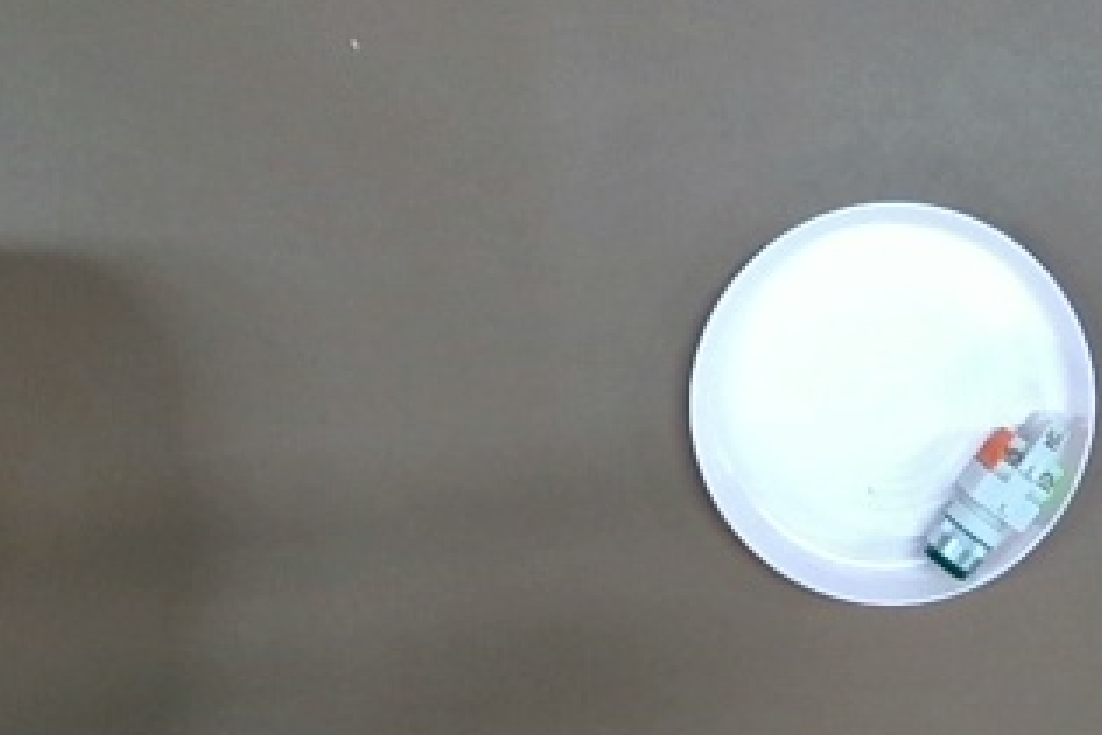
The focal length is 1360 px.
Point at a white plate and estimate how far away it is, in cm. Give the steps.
Pixel: (883, 334)
Edge pixels: (690, 404), (1093, 404)
Apparent span = 1093 - 690 = 403 px
Actual span ≈ 18.3 cm
Depth = focal length * actual span / apparent span = 1360 * 18.3 / 403 = 61.8 cm
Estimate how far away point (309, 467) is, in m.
0.640
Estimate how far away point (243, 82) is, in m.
0.627
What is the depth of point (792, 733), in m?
0.646
